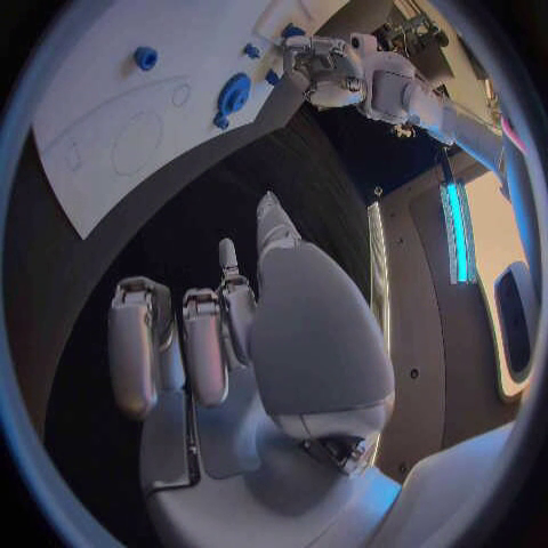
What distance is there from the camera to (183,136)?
0.159m

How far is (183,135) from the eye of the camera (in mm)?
158

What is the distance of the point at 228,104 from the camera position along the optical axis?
0.170 meters

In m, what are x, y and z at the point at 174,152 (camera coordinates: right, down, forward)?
(-0.134, -0.136, 0.166)

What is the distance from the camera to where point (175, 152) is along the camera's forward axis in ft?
0.554

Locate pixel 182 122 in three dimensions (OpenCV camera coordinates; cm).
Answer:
(-10.9, -15.1, 13.8)

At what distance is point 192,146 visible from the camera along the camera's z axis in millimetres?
195

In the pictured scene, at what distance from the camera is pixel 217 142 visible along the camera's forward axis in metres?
0.268

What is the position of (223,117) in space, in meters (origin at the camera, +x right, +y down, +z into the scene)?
(-0.072, -0.195, 0.186)

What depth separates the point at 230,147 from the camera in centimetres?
33.9

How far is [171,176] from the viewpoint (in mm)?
215

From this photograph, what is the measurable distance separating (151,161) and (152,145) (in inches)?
0.82

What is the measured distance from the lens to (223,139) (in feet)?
0.920
